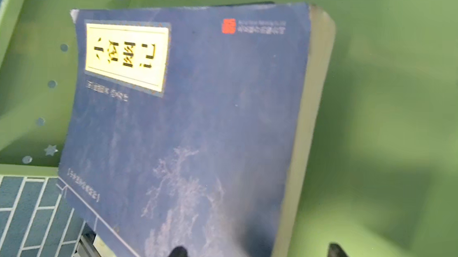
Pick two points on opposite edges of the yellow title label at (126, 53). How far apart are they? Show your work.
True span ≈ 3.3 cm
Endpoints: (125, 82), (128, 25)
Apparent span = √((128 - 125)² + (82 - 25)²) = 57 px
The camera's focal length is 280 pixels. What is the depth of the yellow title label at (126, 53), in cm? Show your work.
Depth = focal length · true span / apparent span = 280 · 3.3 / 57 = 16.2 cm
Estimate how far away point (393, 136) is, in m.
0.11
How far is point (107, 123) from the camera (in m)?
0.18
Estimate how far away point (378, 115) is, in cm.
11.9
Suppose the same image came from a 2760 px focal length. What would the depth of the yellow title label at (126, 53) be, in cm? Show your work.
Depth = focal length · true span / apparent span = 2760 · 3.3 / 57 = 159.8 cm
